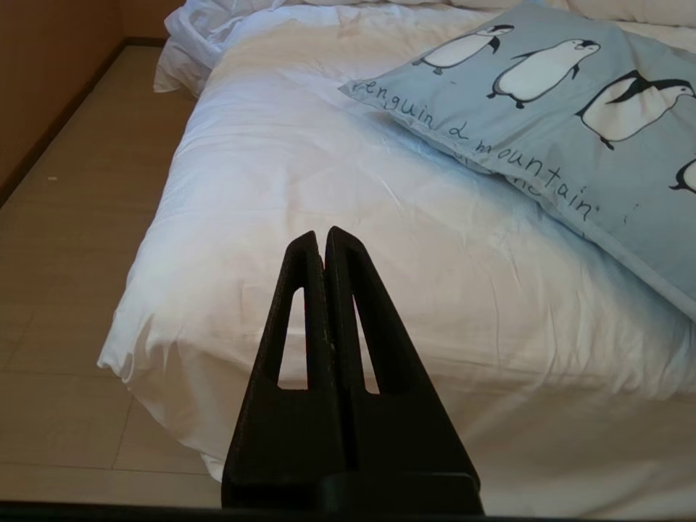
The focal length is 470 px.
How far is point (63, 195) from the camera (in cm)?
152.1
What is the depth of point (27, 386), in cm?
103.9
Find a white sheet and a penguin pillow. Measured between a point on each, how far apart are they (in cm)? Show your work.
White sheet: pixel (590, 388), depth ~ 45.4 cm
Penguin pillow: pixel (571, 107), depth ~ 49.8 cm
Difference in the image plane ~ 29.1 cm
Depth difference = 49.8 - 45.4 = 4.4 cm
Straight-line distance = sqrt(difference in the image plane**2 + depth difference**2) = sqrt(29.1**2 + 4.4**2) = 29.4 cm
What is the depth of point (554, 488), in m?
0.546
